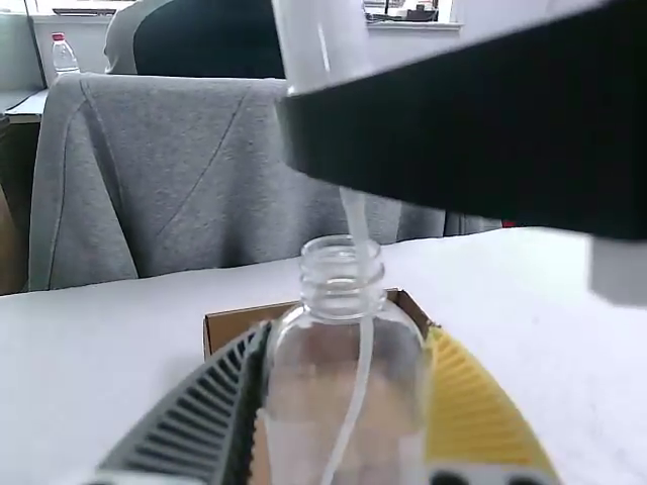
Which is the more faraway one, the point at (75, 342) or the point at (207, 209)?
point at (207, 209)
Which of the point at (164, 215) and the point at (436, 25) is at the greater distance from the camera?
point at (436, 25)
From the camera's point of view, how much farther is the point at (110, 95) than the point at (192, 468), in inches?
13.6
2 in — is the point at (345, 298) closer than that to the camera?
no
